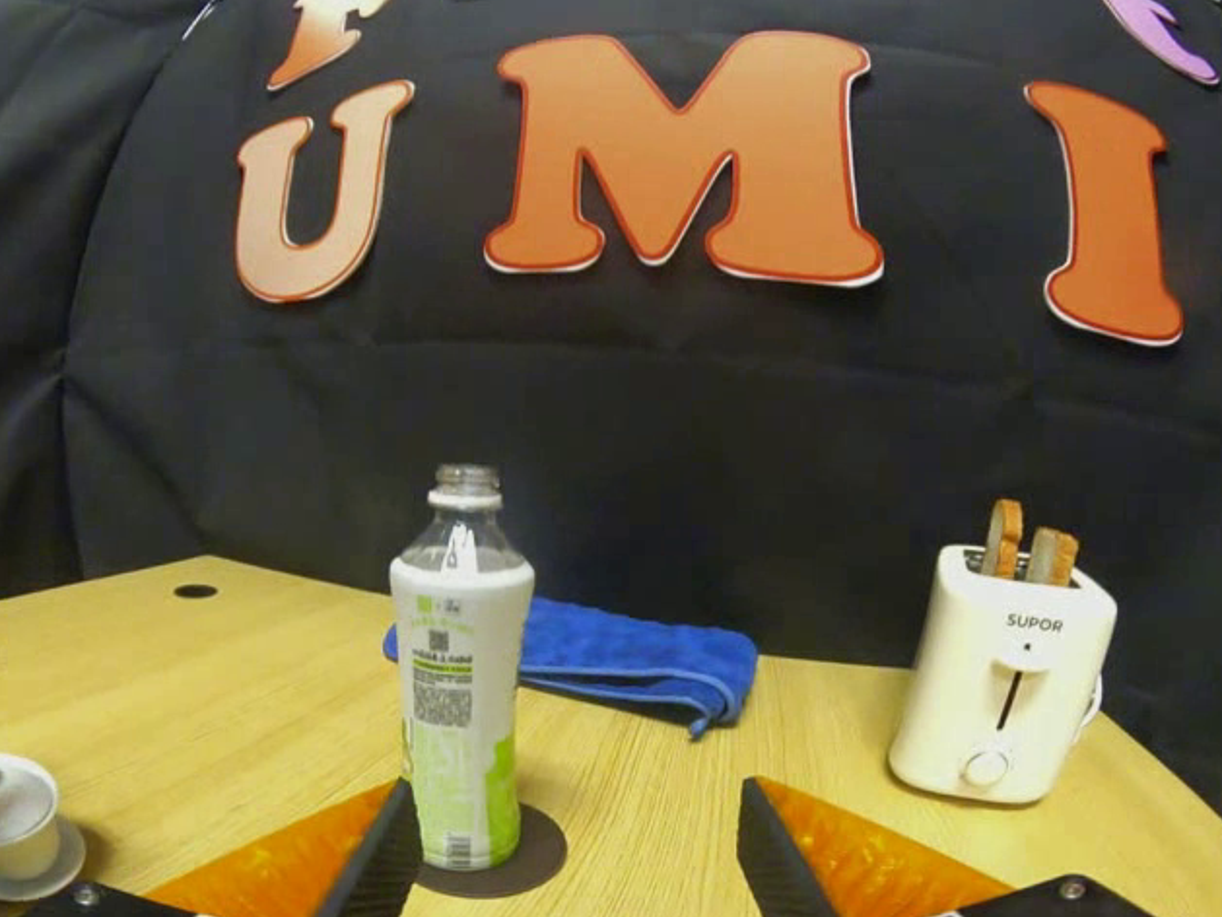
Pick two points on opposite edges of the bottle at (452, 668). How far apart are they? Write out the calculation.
Actual size ~ 5.1 cm
Edge pixels: (397, 668), (519, 668)
Size in pixels = 519 - 397 = 122 px
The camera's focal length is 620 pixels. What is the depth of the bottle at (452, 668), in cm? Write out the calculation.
Distance = focal length * actual size / size in pixels = 620 * 5.1 / 122 = 25.9 cm
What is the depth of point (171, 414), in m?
0.735
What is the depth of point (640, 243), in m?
0.505
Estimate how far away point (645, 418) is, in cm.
54.7
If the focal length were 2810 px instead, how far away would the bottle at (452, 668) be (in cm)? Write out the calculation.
Distance = focal length * actual size / size in pixels = 2810 * 5.1 / 122 = 117.5 cm
